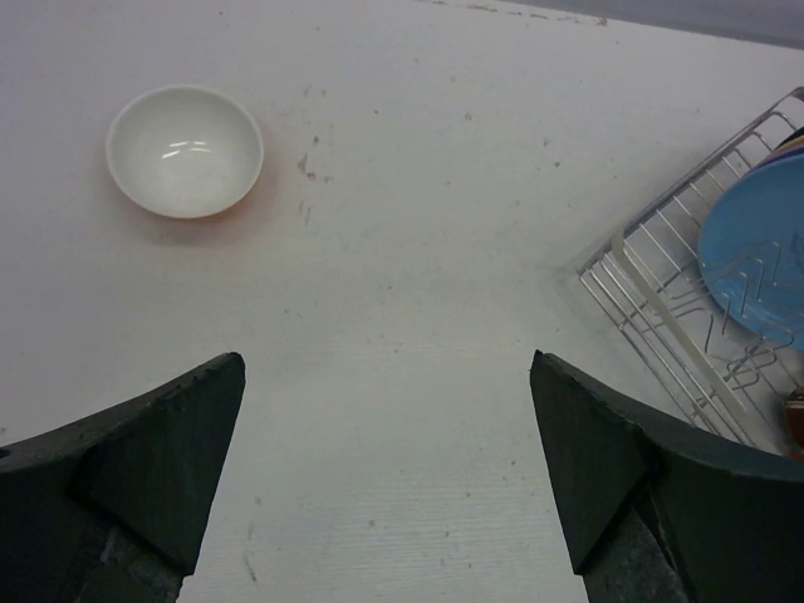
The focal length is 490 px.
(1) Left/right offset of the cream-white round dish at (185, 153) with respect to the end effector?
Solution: Left 19cm.
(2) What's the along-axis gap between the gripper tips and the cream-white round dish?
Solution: 30cm.
